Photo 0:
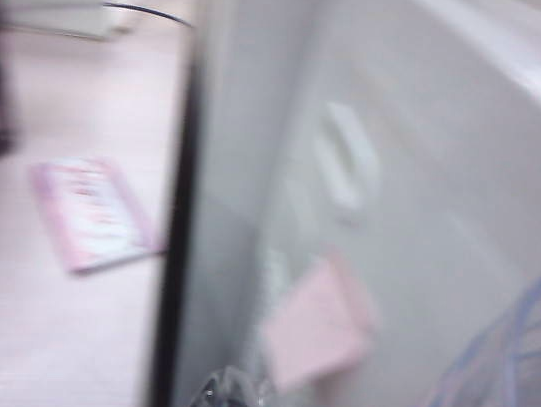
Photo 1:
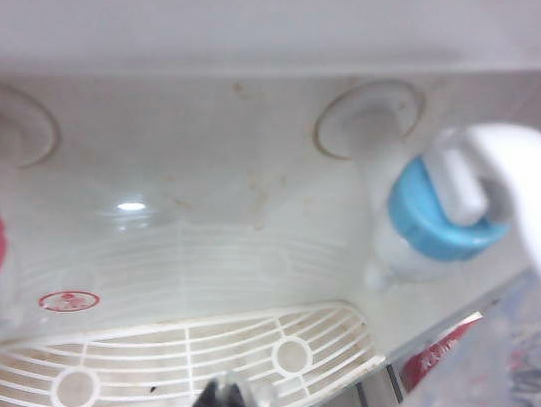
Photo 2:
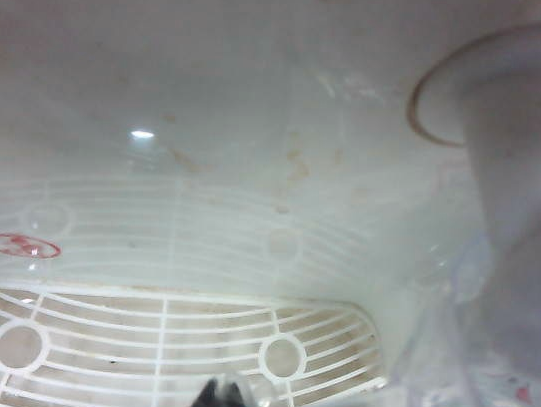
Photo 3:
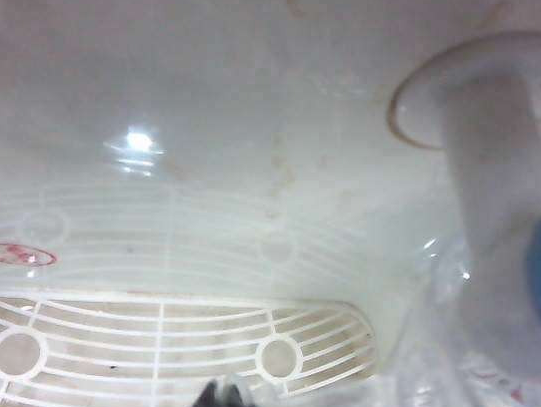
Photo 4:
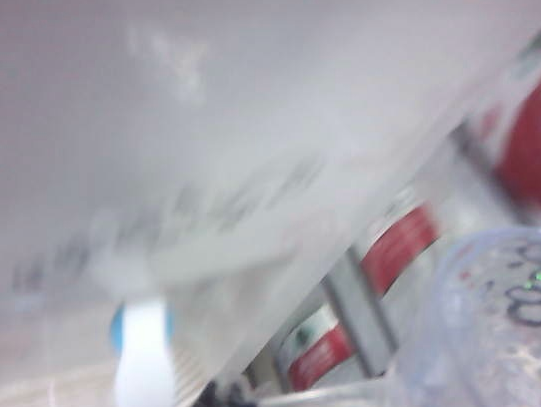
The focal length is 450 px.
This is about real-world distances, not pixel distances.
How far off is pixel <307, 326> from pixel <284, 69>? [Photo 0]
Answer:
8.2 inches.
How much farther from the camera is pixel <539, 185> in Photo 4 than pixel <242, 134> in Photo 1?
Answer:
8.1 inches.
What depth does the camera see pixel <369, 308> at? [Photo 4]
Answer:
21.0 inches.
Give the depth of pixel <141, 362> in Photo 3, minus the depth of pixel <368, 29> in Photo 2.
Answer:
5.7 inches.
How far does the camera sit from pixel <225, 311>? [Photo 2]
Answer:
9.1 inches.
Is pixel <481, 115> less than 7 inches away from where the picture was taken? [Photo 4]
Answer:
No.
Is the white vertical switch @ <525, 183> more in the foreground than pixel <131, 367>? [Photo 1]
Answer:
Yes.
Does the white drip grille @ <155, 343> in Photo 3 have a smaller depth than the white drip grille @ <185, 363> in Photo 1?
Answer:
Yes.
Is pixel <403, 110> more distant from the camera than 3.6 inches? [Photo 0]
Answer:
Yes.
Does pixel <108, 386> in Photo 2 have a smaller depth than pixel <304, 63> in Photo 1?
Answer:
No.
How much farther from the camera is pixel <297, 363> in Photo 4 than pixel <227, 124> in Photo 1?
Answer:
22.8 inches.
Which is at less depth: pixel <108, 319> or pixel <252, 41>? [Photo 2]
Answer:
Pixel <252, 41>.
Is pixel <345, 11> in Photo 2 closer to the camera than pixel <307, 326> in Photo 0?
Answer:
Yes.
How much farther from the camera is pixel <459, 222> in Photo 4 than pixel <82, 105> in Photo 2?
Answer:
12.4 inches.
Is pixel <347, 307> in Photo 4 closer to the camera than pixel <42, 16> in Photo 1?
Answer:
No.
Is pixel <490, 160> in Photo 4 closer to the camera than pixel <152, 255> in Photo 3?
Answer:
No.
